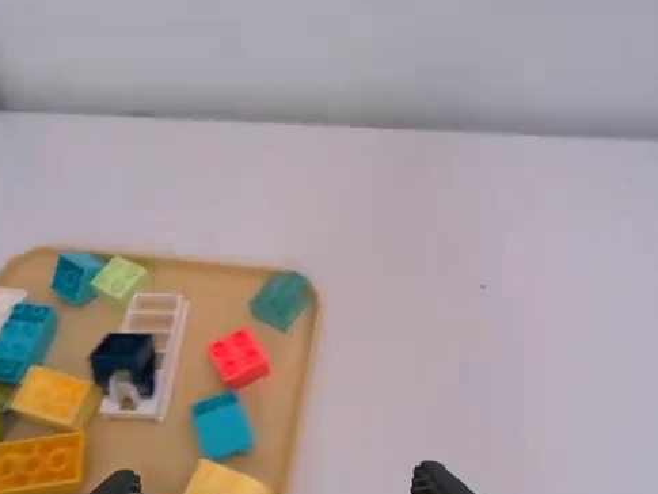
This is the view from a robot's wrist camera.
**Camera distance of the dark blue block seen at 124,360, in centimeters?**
Roughly 33.1 centimeters.

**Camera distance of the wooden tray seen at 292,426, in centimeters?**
Roughly 34.5 centimeters.

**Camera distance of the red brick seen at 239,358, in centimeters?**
Roughly 35.9 centimeters.

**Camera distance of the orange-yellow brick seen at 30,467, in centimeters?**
Roughly 32.7 centimeters.

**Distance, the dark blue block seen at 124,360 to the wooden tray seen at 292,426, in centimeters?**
Looks like 11.5 centimeters.

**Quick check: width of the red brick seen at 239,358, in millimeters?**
Just about 35 millimeters.

